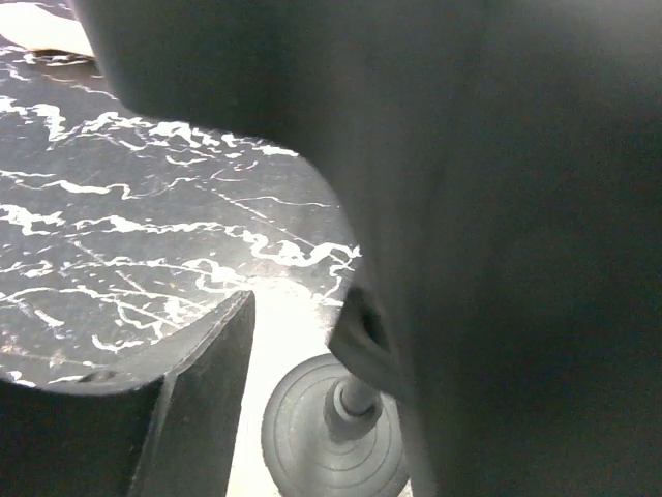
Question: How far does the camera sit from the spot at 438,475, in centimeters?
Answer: 7.5 cm

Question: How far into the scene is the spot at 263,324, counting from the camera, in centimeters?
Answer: 32.7 cm

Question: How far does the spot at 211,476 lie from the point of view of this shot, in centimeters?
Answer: 8.7 cm

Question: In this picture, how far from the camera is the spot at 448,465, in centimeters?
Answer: 6.9 cm

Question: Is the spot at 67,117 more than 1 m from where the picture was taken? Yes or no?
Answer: No

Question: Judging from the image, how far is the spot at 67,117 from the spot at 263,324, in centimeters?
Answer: 33.0 cm

